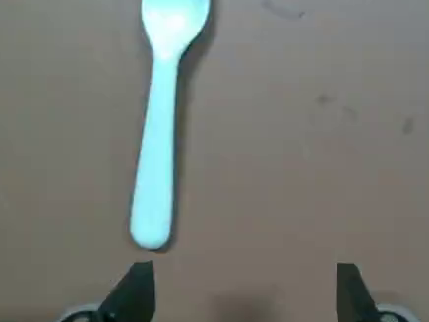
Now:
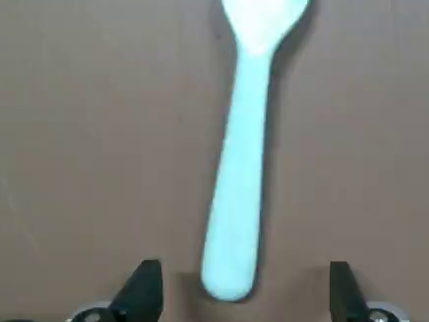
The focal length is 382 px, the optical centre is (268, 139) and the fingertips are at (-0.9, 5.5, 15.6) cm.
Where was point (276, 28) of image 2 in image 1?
[180, 40]
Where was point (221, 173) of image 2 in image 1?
[143, 153]
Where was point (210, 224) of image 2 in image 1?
[136, 189]
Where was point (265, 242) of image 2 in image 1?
[178, 204]
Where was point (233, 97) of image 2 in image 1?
[148, 93]
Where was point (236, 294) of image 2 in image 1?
[156, 244]
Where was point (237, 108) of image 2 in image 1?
[153, 102]
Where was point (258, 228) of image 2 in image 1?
[172, 193]
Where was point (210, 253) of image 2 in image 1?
[136, 212]
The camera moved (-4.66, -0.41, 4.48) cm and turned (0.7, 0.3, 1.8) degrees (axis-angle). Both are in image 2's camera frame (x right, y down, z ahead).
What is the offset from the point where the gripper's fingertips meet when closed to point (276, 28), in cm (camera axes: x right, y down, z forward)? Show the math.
Match in image 1: (180, 40)
Lens distortion: small
Corrected for the turn = (180, 40) rotated by (-0.7, -0.3, -1.8) degrees = (175, 48)
Parallax in x = 175 - 276 = -101 px
Pixels from centre = 175 - 268 = -93 px
Depth = (focal length * move right - pixels from centre * move ahead) / parallax = (382 * (-4.66) - (-93) * 4.48) / (-101) = (-1780.12 - (-416.64)) / (-101) = -1363.48 / (-101) = 13.5 cm
Right of the camera = (x - centre x) * depth / focal length = (276 - 268) * 13.5 / 382 = 0.3 cm
Down from the camera = (y - centre y) * depth / focal length = (28 - 139) * 13.5 / 382 = -3.9 cm
Offset = (right, down, depth) - fingertips = (0.3, -3.9, 13.5) - (-0.9, 5.5, 15.6) = (1.2, -9.4, -2.1) cm
Would closing now pinch that exact spot? no
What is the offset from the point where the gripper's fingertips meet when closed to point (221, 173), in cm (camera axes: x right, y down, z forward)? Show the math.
Match in image 1: (143, 153)
Lens distortion: small
Corrected for the turn = (143, 153) rotated by (-0.7, -0.3, -1.8) degrees = (141, 162)
Parallax in x = 141 - 221 = -80 px
Pixels from centre = 141 - 268 = -127 px
Depth = (focal length * move right - pixels from centre * move ahead) / parallax = (382 * (-4.66) - (-127) * 4.48) / (-80) = (-1780.12 - (-568.96)) / (-80) = -1211.16 / (-80) = 15.1 cm
Right of the camera = (x - centre x) * depth / focal length = (221 - 268) * 15.1 / 382 = -1.9 cm
Down from the camera = (y - centre y) * depth / focal length = (173 - 139) * 15.1 / 382 = 1.3 cm
Offset = (right, down, depth) - fingertips = (-1.9, 1.3, 15.1) - (-0.9, 5.5, 15.6) = (-1.0, -4.2, -0.5) cm
Would closing now pinch that exact spot? no
